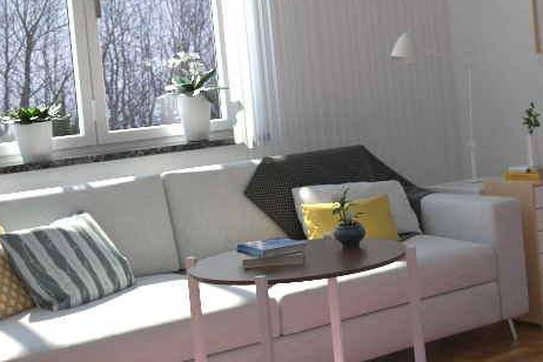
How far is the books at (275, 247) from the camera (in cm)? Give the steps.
Edge pixels: (236, 250), (305, 240)
Physical size ≈ 19.6 cm
Size in the image = √((305 - 236)² + (250 - 240)²) = 70 px
Focal length ≈ 1040 px
Distance = focal length × physical size / size in the image = 1040 × 19.6 / 70 = 291.2 cm
